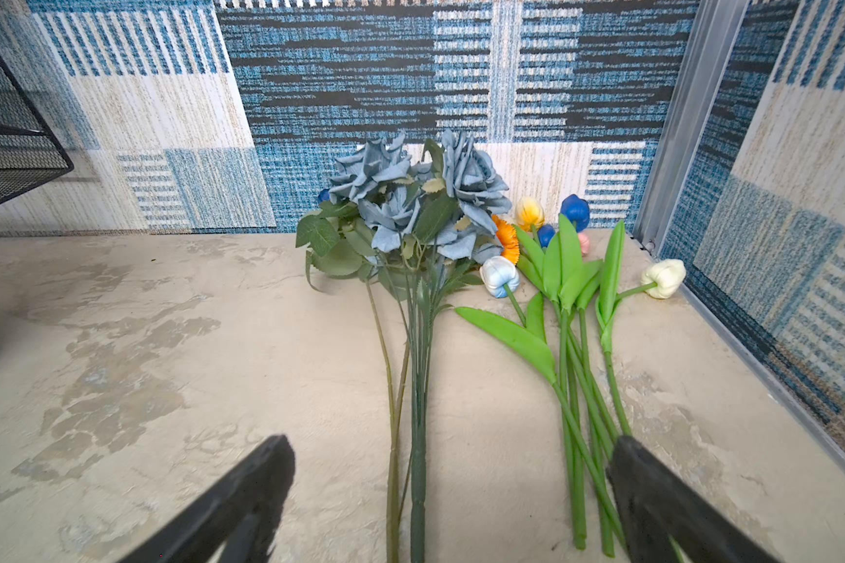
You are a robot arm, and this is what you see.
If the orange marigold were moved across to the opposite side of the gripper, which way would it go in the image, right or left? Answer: left
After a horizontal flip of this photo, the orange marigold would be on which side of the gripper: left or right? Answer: left
